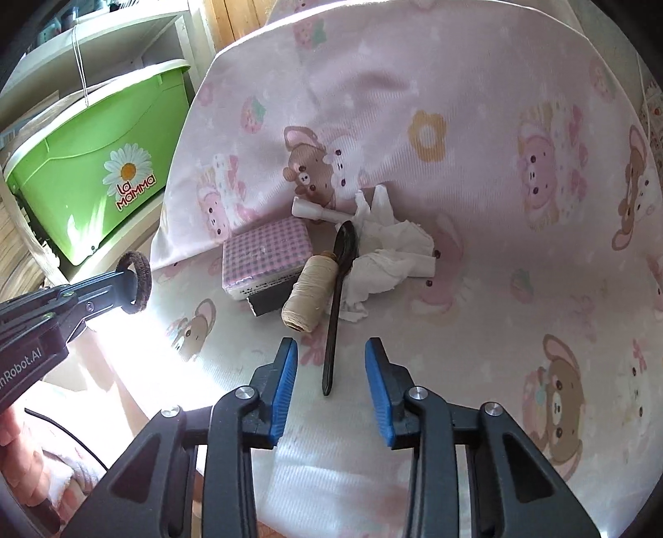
1. Relative to the crumpled white tissue at pixel (389, 257), how far back does the white tube at pixel (314, 212) sit?
Roughly 3.5 centimeters.
2. Camera distance of the black spoon at pixel (338, 298)?
That's 15.7 centimeters.
3. How far into the scene is the pink checked tissue pack at pixel (265, 252), counting from the camera?
The camera is 18.8 centimeters from the pink checked tissue pack at pixel (265, 252).
4. Quick one: depth of the small black cylinder at pixel (265, 304)?
17.2 centimeters.
5. For my depth test, please say which of the point at (154, 198) and the pink cartoon-print seat at pixel (476, 323) is the farther object.
It's the point at (154, 198).
